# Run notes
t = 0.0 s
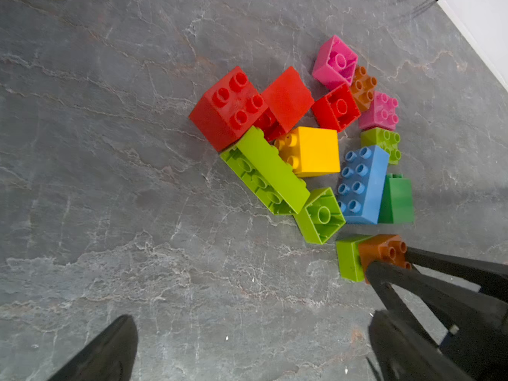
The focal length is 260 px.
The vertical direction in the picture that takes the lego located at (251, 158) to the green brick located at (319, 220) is down.
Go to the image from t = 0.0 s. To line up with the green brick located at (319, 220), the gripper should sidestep right.
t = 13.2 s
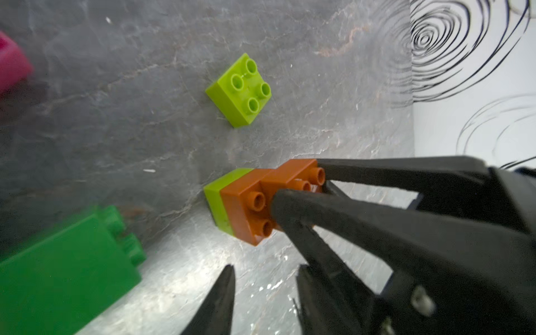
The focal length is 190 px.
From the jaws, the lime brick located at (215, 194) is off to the left as seen in the photo.
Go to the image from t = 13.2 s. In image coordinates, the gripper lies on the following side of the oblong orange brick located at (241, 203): right.
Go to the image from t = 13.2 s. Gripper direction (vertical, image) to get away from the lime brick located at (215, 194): down.
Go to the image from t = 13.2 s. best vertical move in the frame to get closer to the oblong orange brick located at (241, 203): up
